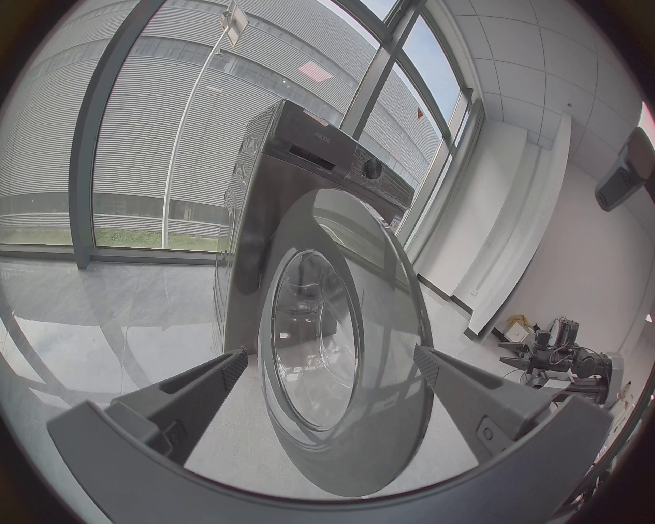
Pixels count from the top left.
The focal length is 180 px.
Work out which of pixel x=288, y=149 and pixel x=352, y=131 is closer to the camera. pixel x=288, y=149
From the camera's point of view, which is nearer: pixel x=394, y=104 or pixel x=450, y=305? pixel x=394, y=104
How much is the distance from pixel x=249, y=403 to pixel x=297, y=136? 78.3 centimetres
